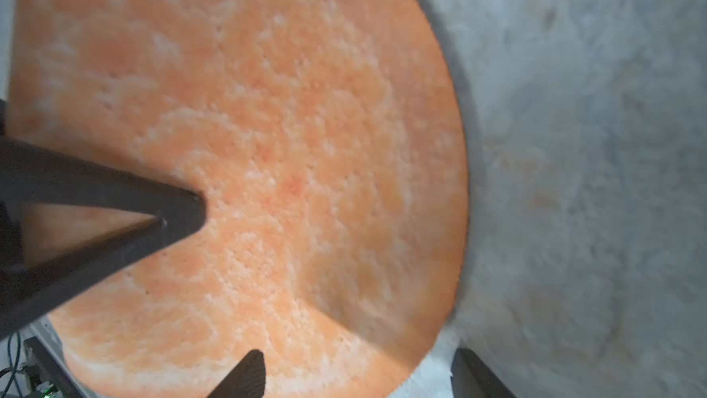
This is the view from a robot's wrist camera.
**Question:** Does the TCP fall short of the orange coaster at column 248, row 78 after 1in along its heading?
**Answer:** Yes

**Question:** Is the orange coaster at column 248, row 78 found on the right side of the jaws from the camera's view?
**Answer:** No

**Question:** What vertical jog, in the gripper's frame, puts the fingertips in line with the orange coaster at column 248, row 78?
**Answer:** 3.3in up

